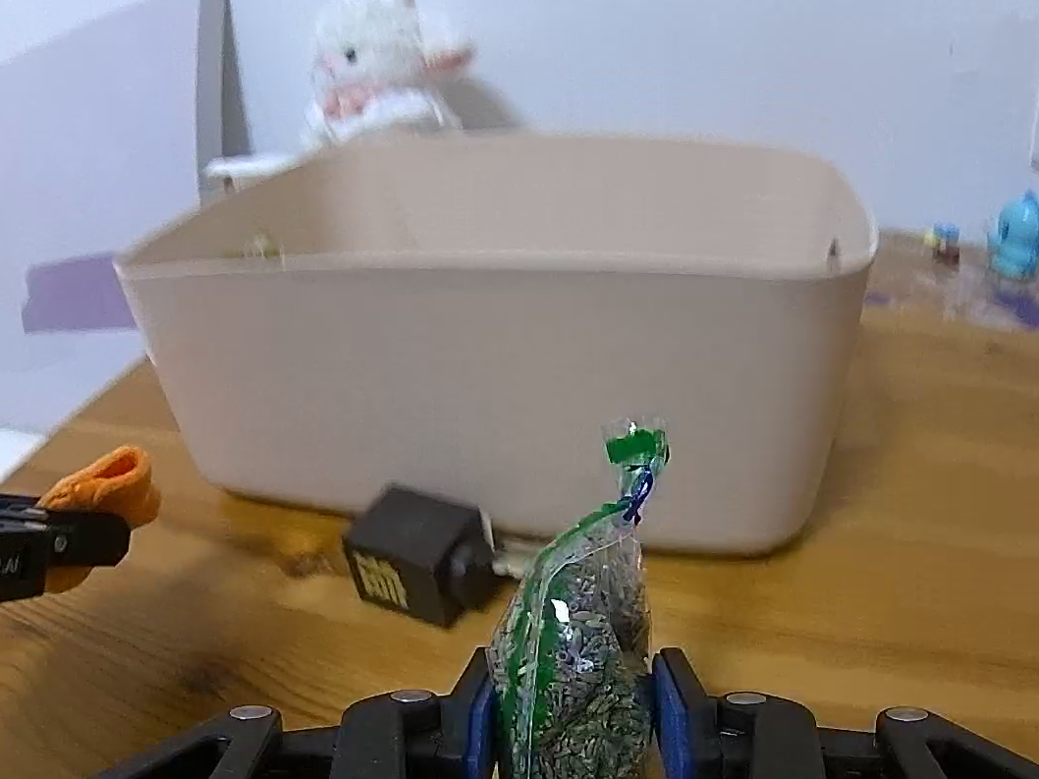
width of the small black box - 2in.
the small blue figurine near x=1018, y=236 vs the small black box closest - The small black box.
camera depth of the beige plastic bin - 8in.
